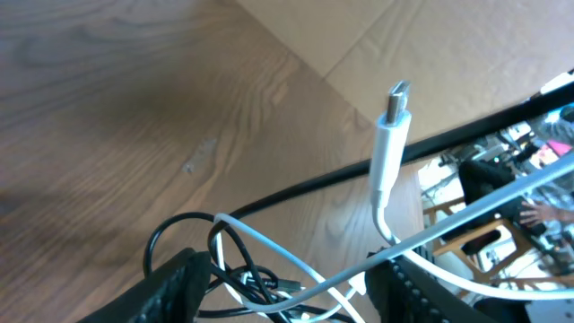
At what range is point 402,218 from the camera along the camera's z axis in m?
0.652

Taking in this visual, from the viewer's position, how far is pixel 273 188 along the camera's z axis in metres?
0.462

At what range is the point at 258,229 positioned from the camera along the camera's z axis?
1.310 feet

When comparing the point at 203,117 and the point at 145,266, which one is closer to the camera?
the point at 145,266

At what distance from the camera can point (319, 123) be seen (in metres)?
0.667

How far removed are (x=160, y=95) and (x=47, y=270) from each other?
26.4cm

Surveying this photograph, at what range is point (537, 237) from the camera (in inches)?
63.34

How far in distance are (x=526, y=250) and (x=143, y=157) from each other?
83.33 inches

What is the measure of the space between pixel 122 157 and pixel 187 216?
10.3 centimetres

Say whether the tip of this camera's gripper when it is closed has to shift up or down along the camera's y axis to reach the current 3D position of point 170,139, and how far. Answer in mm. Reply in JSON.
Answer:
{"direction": "up", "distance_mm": 64}

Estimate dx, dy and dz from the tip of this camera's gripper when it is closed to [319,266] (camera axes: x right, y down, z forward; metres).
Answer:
(0.046, 0.120, 0.331)

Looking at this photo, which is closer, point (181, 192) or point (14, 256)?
point (14, 256)

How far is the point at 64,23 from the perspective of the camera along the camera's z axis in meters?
0.393

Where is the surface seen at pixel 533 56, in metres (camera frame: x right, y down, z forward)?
(0.561, -0.241, 0.663)

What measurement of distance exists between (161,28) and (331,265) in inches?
19.50

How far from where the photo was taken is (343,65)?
0.786m

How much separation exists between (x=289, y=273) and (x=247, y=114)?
0.922ft

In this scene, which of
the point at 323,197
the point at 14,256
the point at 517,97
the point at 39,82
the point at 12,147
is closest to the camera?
the point at 14,256

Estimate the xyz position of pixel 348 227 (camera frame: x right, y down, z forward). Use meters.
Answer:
(0.105, 0.116, 0.517)

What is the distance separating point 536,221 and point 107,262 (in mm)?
2002

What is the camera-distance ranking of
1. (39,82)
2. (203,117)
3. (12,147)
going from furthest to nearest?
1. (203,117)
2. (39,82)
3. (12,147)

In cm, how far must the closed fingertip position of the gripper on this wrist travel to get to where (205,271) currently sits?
2.9

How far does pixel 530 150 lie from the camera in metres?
1.945

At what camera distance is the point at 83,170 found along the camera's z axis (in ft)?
1.000

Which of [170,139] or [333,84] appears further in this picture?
[333,84]

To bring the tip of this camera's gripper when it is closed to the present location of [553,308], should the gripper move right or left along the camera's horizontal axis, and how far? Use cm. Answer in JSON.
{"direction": "right", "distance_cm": 30.2}

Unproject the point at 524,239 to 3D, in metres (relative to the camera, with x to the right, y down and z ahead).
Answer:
(1.352, 0.444, 1.657)
